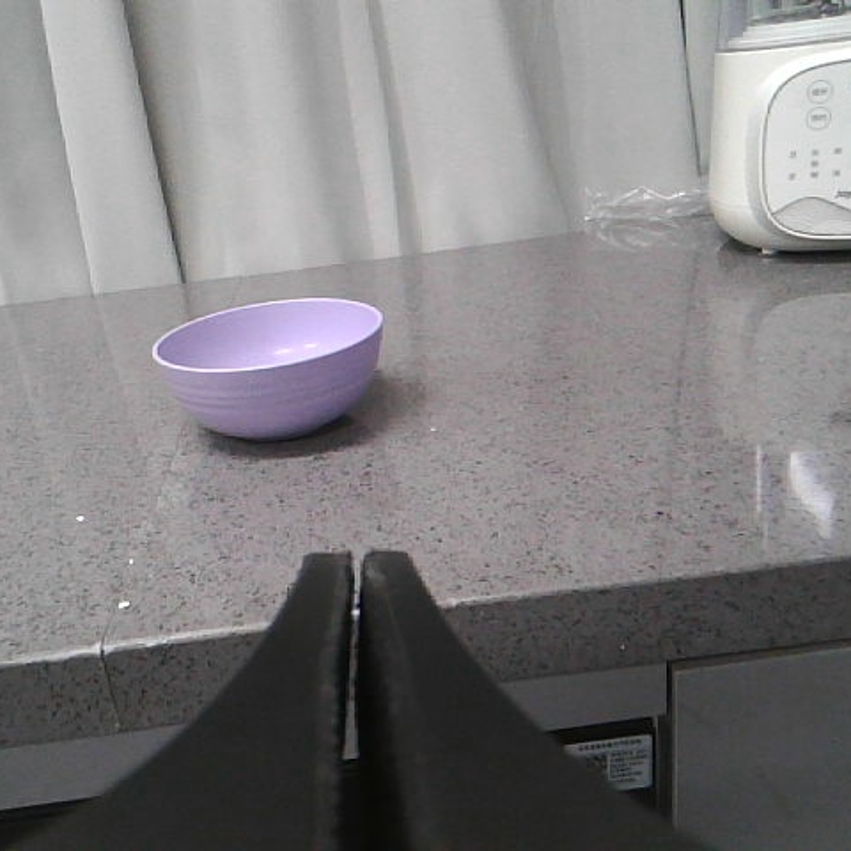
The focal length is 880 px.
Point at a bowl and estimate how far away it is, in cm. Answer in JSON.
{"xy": [272, 371], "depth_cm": 45.2}
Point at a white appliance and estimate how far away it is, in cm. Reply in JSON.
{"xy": [818, 132], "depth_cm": 66.8}
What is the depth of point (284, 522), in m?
0.417
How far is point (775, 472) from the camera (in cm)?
40.6
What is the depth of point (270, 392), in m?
0.459
